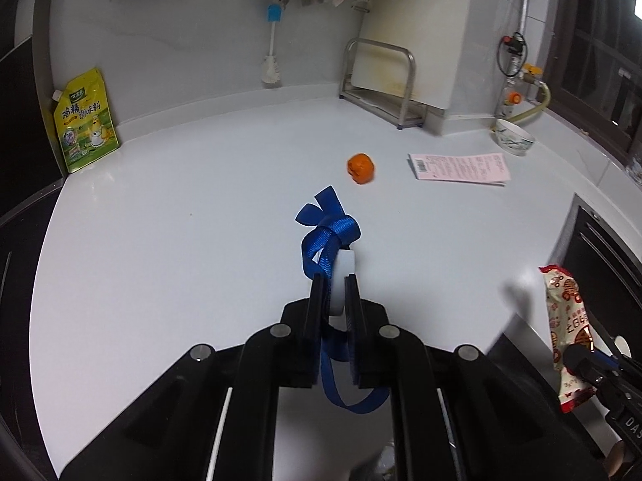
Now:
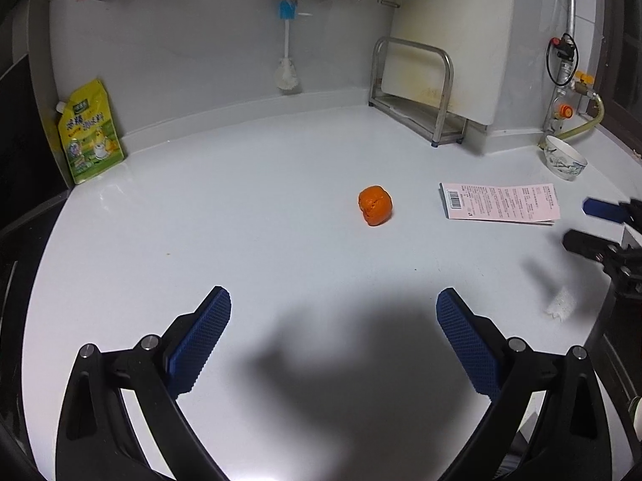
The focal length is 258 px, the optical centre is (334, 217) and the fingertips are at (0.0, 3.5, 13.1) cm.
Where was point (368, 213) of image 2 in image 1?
[358, 173]
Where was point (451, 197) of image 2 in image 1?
[418, 164]
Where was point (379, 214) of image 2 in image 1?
[366, 174]
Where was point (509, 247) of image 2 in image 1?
[467, 198]
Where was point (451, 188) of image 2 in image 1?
[418, 157]
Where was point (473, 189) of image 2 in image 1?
[436, 158]
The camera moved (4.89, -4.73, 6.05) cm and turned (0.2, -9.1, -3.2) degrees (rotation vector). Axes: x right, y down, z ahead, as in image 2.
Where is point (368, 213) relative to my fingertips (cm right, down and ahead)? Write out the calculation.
Same point in image 1: (358, 173)
Lens distortion: small
Without the rotation = (358, 173) rotated by (-0.2, 9.1, 3.2) degrees = (403, 175)
Disparity in y = 175 − 213 = -38 px
Pixels from centre = 175 − 217 = -42 px
Depth = (focal length × move down − pixels from centre × move ahead) / disparity = (258 × (-4.73) − (-42) × 6.05) / (-38) = (-1220.34 − (-254.1)) / (-38) = -966.24 / (-38) = 25.4 cm
Right of the camera = (x − centre x) × depth / focal length = (368 − 334) × 25.4 / 258 = 3.3 cm
Down from the camera = (y − centre y) × depth / focal length = (213 − 217) × 25.4 / 258 = -0.4 cm
From the fingertips = (right, down, depth) − fingertips = (3.3, -0.4, 25.4) − (0.0, 3.5, 13.1) = (3.3, -3.9, 12.3) cm
Would the fingertips close on that exact spot? no
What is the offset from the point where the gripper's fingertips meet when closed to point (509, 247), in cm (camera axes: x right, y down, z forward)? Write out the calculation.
Same point in image 1: (467, 198)
Lens distortion: too large to triangulate
Estimated depth ≈ 24.5 cm
Right of the camera ≈ 20.1 cm
Down from the camera ≈ 3.5 cm
From the fingertips = (right, down, depth) − fingertips = (20.1, 3.5, 24.5) − (0.0, 3.5, 13.1) = (20.1, 0.0, 11.4) cm
Would the fingertips close on that exact spot? no
